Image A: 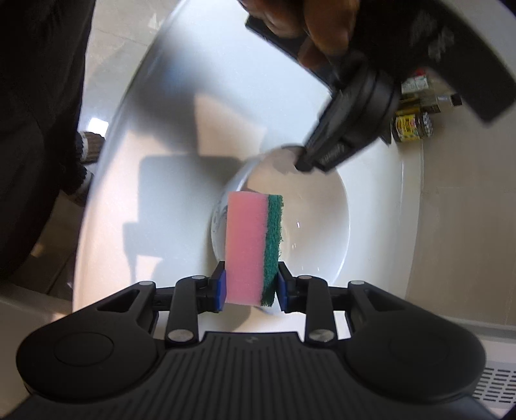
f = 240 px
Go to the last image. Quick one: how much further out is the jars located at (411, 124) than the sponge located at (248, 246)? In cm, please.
About 31 cm.
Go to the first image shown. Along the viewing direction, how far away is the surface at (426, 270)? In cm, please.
About 41 cm.
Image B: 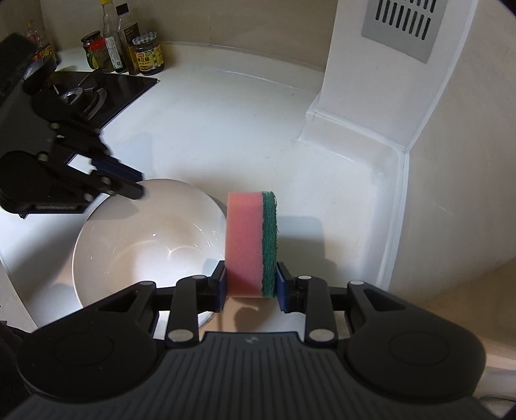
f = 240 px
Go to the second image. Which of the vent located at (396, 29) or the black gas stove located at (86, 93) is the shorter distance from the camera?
The vent.
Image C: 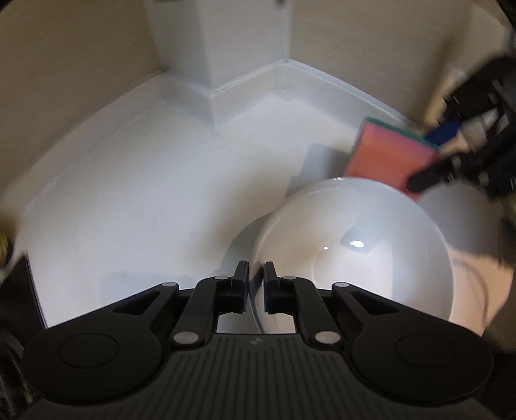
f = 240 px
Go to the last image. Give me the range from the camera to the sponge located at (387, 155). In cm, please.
About 18 cm.
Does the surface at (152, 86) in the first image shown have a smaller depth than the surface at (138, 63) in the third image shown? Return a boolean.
True
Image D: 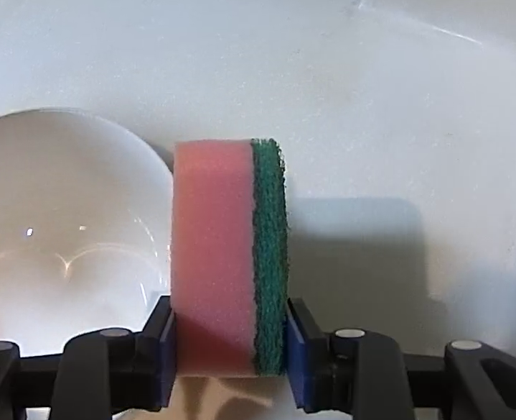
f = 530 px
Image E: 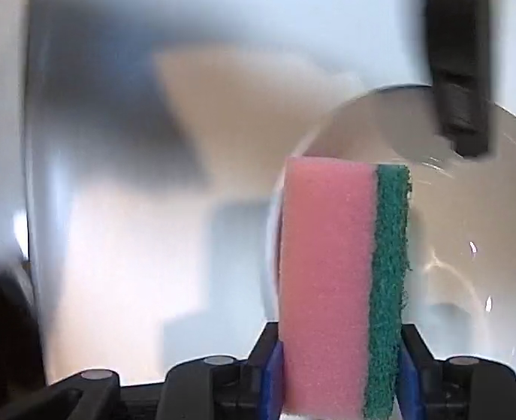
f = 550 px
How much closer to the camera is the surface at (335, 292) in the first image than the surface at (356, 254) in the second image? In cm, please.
17 cm.
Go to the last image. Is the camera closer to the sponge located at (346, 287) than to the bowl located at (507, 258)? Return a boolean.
True
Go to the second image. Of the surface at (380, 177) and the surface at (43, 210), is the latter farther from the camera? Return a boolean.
False
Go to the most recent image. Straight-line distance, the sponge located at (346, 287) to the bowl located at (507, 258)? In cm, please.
About 19 cm.
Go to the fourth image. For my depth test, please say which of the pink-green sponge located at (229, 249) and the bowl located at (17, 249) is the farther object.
The bowl.
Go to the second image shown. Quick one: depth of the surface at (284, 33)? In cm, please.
About 36 cm.
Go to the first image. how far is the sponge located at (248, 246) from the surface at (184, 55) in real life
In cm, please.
About 20 cm.
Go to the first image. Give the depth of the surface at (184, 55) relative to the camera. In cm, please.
About 20 cm.
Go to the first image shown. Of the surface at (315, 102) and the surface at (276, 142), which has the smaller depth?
The surface at (276, 142).
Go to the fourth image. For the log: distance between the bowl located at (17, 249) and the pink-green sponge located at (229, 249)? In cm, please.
About 17 cm.
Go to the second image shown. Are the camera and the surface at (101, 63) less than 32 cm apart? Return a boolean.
False
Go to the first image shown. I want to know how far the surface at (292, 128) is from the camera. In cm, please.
About 28 cm.
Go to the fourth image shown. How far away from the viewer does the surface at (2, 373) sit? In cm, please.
About 8 cm.
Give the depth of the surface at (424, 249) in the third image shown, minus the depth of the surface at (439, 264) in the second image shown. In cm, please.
4 cm.
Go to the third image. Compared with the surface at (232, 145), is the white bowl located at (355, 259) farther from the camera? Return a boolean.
False
